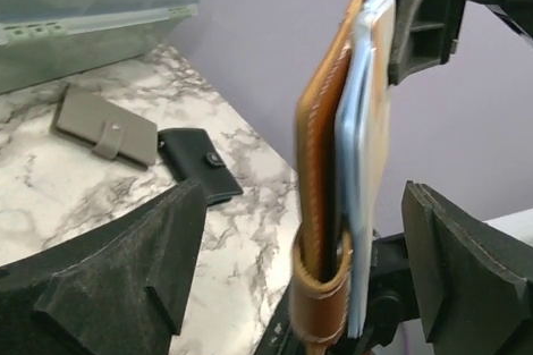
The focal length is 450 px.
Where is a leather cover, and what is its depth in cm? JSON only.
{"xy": [186, 149], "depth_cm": 53.3}
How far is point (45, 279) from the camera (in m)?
0.071
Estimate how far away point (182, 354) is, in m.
0.369
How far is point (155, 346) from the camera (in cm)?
11.0
